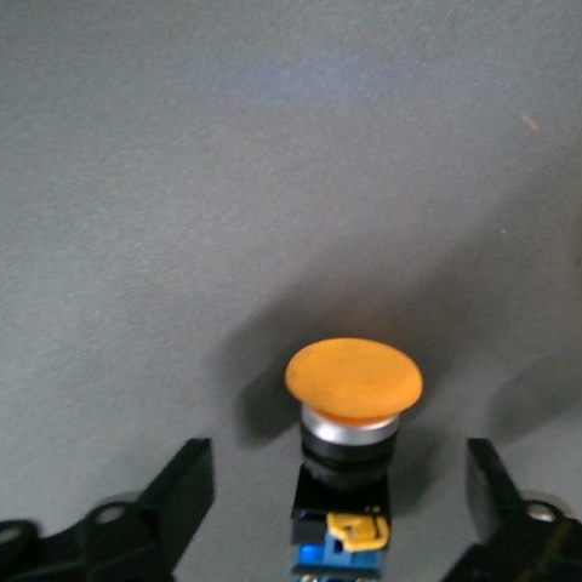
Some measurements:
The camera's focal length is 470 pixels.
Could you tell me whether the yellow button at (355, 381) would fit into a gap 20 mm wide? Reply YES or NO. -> NO
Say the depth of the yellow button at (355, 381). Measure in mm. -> Roughly 128 mm
